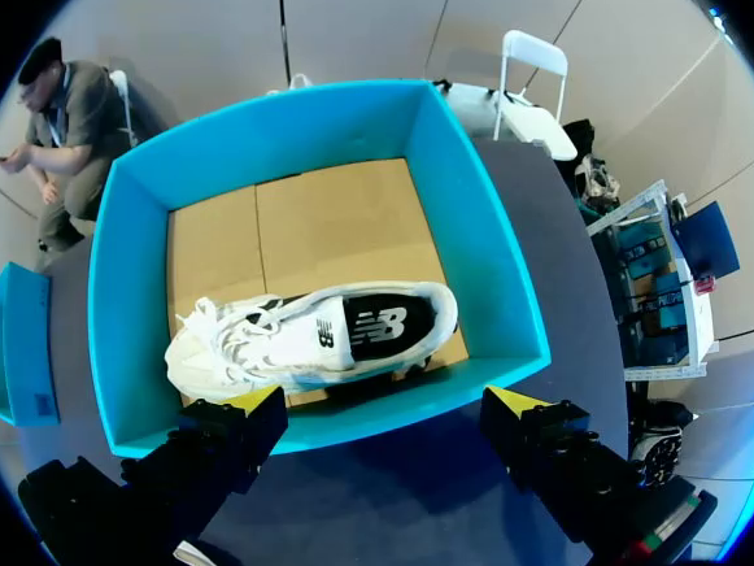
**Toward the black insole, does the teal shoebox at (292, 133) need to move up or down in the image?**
down

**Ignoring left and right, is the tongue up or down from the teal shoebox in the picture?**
down

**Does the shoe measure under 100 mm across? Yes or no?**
Yes

